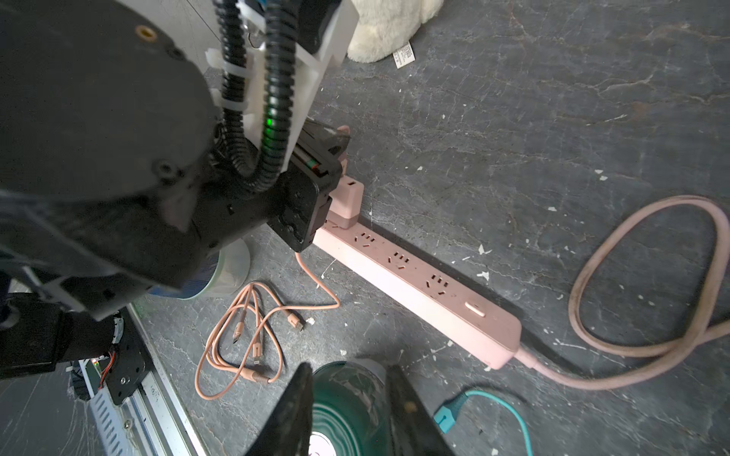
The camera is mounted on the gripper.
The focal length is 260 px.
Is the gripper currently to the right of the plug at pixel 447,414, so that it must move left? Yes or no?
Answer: No.
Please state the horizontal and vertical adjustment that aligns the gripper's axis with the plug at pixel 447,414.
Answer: The gripper should go 8.6 cm right and 15.8 cm down.
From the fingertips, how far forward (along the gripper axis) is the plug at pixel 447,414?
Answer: The plug at pixel 447,414: 7.6 cm.
